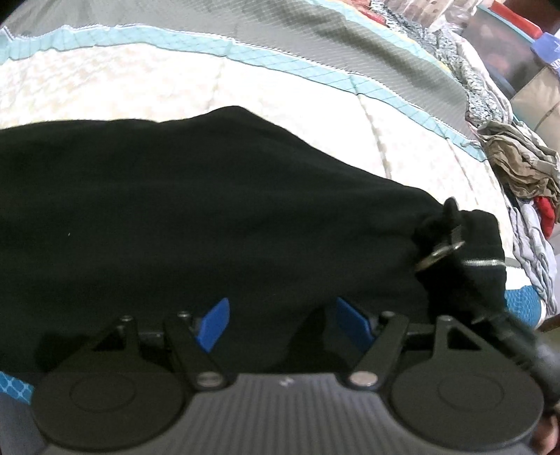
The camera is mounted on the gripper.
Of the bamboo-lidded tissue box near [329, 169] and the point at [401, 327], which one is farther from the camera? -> I can't tell, because I don't see any bamboo-lidded tissue box.
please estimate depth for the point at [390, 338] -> From where the picture was taken, the point at [390, 338] is about 77 mm away.
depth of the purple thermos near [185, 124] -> I can't tell, because I don't see any purple thermos.
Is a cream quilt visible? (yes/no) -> yes
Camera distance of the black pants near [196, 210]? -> Relative to the camera, the black pants near [196, 210] sits at a depth of 166 mm.
